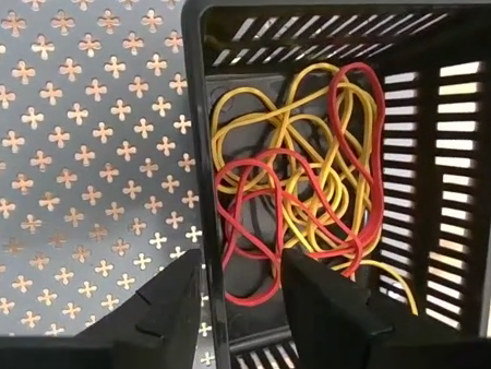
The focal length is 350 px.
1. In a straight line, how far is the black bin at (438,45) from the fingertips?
approx. 23.9 centimeters
